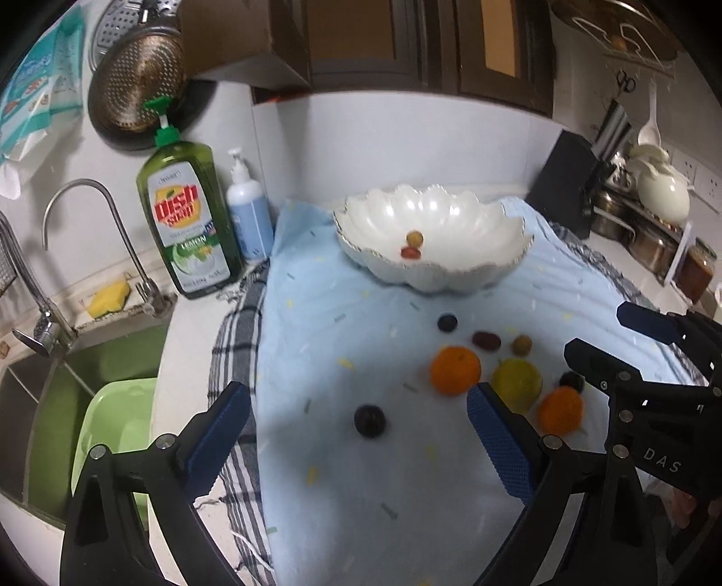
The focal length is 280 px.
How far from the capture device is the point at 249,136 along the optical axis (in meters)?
0.345

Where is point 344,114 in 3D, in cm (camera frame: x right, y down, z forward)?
(-2.2, -30.8, 36.7)

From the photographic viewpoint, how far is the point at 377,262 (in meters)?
0.293

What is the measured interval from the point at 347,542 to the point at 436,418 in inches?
4.98

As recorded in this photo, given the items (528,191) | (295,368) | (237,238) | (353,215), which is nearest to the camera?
(295,368)

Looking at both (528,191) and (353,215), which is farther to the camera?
(528,191)

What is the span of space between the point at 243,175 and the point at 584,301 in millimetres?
522

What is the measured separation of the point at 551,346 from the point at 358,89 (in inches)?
19.17

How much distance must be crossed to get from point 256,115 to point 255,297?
0.916ft

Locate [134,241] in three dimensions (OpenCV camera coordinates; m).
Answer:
(-0.404, -0.118, 0.370)

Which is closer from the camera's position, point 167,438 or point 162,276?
point 167,438

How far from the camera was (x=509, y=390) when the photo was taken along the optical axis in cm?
19.5

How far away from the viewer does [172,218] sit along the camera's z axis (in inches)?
11.02

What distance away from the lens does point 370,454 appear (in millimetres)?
195

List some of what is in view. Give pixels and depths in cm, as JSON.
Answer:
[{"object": "green bottle", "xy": [192, 221], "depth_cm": 29.6}]

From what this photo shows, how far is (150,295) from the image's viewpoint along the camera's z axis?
34.5 cm

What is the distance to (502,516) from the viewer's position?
5.49 inches

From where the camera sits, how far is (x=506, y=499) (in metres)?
0.150
